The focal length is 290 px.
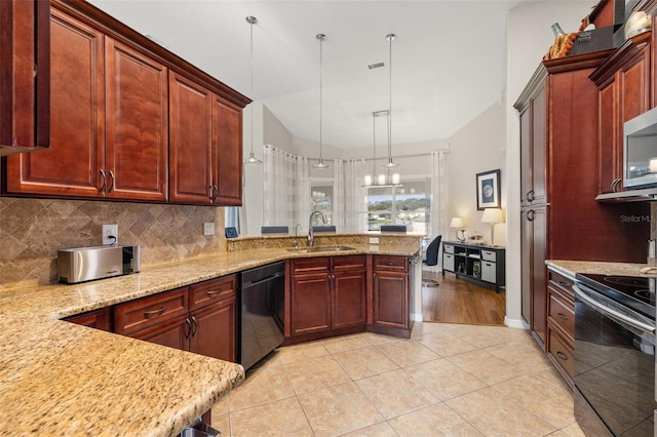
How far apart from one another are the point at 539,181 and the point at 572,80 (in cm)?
79

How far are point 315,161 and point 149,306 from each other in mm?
5737

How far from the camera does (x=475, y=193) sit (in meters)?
5.73

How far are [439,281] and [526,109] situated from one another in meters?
3.51

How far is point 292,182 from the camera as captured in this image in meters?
6.32

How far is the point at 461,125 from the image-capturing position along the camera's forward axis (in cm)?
602

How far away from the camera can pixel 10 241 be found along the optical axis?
151 cm

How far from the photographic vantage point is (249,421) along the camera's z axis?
1.76 m

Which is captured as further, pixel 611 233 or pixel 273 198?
pixel 273 198

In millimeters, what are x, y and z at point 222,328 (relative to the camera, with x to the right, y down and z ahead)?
(-732, 760, 2012)

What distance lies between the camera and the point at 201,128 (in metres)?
2.26

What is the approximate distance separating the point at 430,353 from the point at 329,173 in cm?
524

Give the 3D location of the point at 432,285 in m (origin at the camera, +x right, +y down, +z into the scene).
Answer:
(1.86, 1.20, 5.21)

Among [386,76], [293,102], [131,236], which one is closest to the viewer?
[131,236]

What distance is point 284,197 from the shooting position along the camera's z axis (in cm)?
601

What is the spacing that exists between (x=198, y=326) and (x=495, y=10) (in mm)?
4104

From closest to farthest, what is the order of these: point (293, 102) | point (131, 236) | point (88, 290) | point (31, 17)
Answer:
1. point (31, 17)
2. point (88, 290)
3. point (131, 236)
4. point (293, 102)

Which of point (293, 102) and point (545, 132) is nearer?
point (545, 132)

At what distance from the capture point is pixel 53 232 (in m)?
1.66

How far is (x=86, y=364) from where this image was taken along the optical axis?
0.71m

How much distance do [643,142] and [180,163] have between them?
2.90m

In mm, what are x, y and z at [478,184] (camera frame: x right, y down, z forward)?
(2861, -654, 5555)

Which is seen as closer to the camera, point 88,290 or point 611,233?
point 88,290
